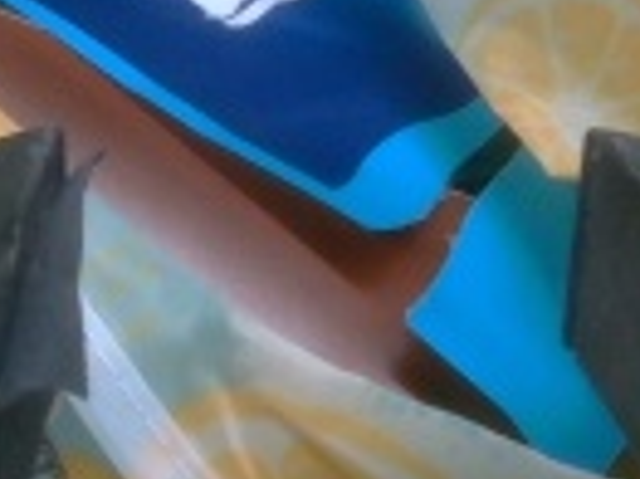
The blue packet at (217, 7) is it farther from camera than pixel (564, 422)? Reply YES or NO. YES
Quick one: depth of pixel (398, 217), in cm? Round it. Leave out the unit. 19
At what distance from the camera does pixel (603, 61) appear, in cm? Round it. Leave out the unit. 17
